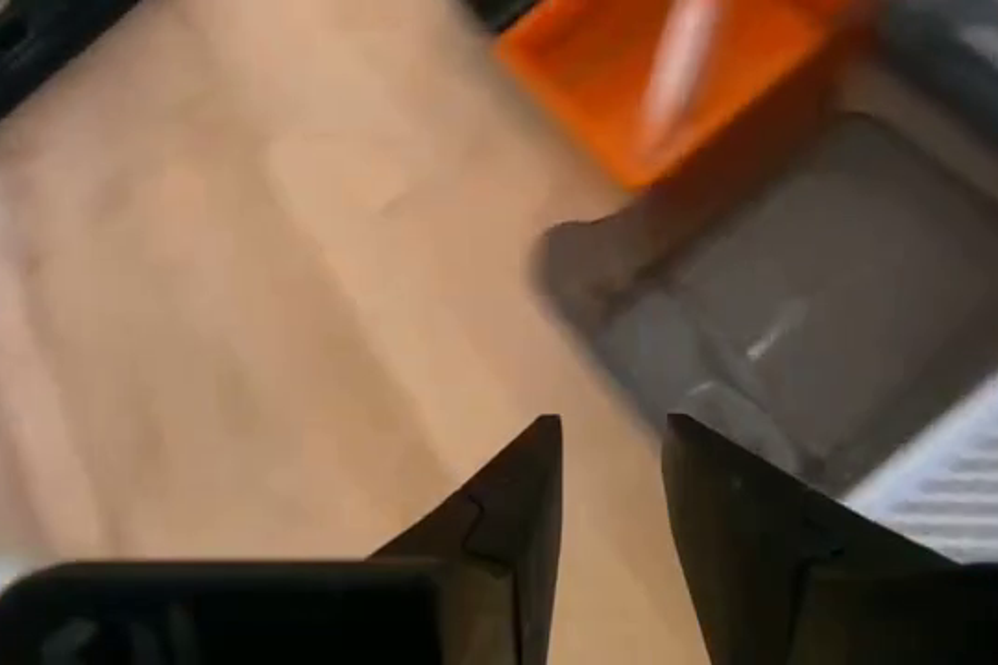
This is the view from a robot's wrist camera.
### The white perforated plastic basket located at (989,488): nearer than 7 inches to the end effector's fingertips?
yes

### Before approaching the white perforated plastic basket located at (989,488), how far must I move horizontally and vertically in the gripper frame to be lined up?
right by 4.8 inches, then down by 2.0 inches

